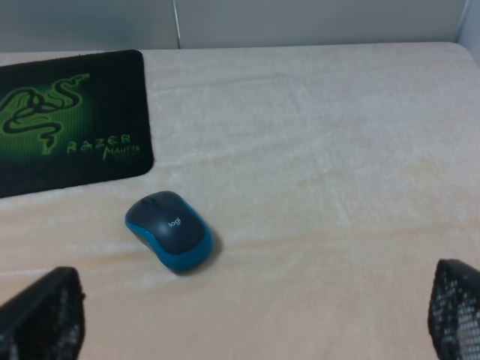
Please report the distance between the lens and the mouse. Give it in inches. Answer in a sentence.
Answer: I'd estimate 15.8 in.
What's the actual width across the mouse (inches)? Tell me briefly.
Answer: 2.0 in, roughly.
